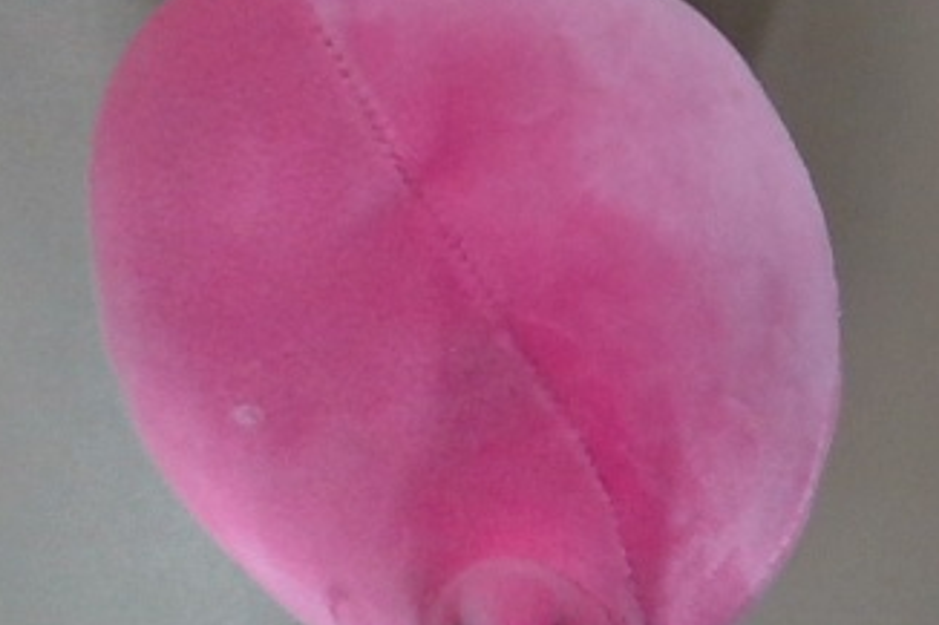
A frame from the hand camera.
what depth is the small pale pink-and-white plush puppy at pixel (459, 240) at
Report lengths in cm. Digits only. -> 16.5
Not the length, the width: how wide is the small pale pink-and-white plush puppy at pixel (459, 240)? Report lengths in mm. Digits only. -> 136
